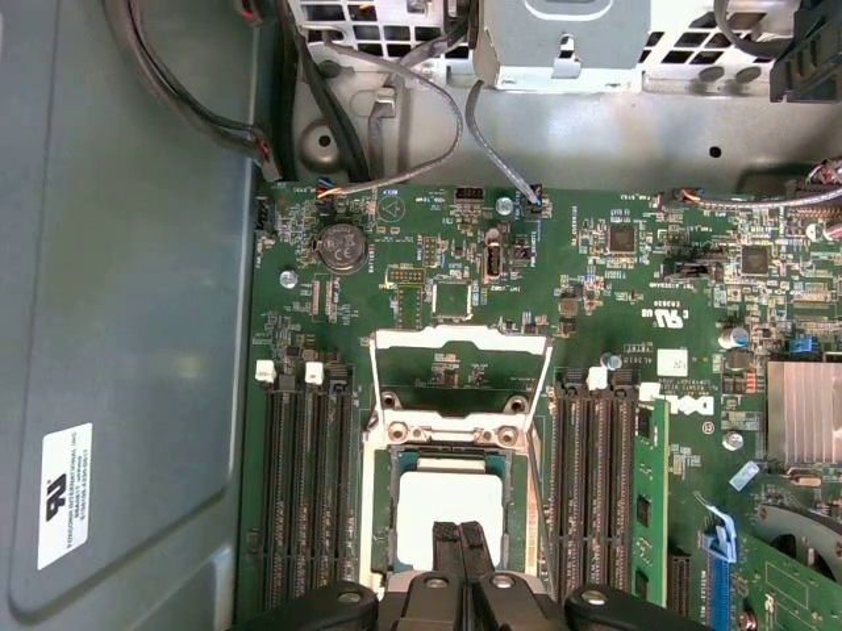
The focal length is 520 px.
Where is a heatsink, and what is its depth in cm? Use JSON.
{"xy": [804, 413], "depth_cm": 20.9}
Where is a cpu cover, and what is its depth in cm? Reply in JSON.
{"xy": [461, 335], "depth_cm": 22.3}
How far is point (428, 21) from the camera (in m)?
0.214
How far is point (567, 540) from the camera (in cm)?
21.9
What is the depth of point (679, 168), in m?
0.244
